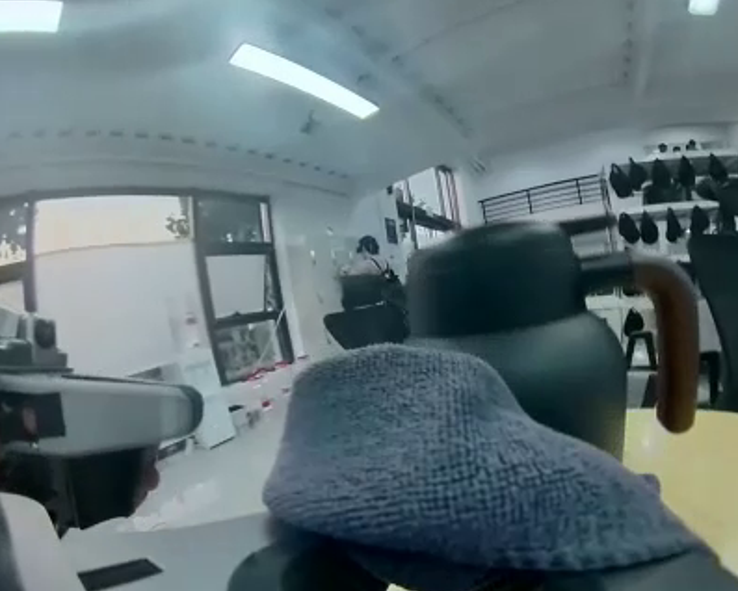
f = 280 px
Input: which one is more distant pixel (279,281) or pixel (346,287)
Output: pixel (279,281)
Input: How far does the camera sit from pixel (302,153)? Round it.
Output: about 3.5m
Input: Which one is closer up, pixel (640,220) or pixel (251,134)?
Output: pixel (640,220)
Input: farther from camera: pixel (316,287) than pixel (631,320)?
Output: yes
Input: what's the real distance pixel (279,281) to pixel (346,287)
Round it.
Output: about 2.7m
